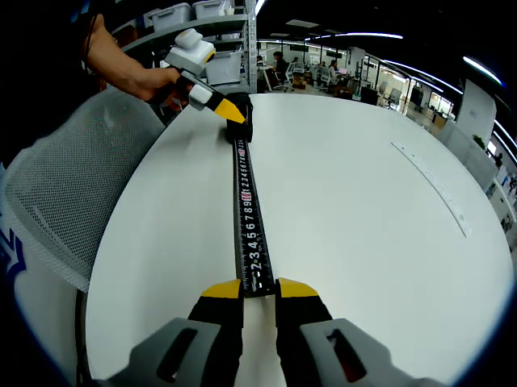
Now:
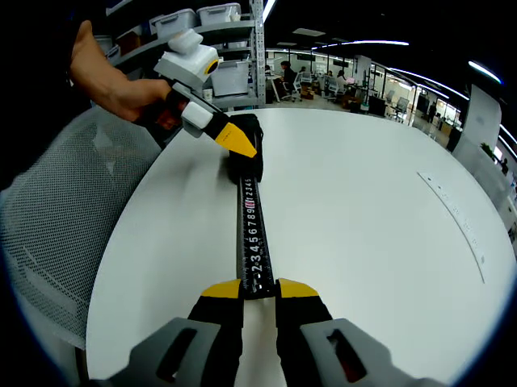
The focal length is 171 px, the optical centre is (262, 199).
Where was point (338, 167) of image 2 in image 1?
[315, 134]
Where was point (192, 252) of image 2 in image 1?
[196, 188]
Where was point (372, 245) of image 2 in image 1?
[341, 184]
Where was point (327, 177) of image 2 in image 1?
[305, 141]
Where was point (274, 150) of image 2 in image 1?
[262, 123]
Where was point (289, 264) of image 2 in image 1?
[271, 192]
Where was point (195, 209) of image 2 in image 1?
[198, 162]
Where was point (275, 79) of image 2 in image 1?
[267, 69]
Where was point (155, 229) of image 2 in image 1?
[164, 178]
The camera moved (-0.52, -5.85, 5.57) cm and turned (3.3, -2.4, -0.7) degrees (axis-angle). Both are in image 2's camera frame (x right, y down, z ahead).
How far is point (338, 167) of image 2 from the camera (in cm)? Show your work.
Same point in image 1: (315, 134)
Lens distortion: too large to triangulate
Estimated depth ≈ 27.0 cm
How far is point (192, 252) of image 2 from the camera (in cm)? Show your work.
Same point in image 1: (196, 188)
Lens distortion: too large to triangulate
Estimated depth ≈ 16.1 cm
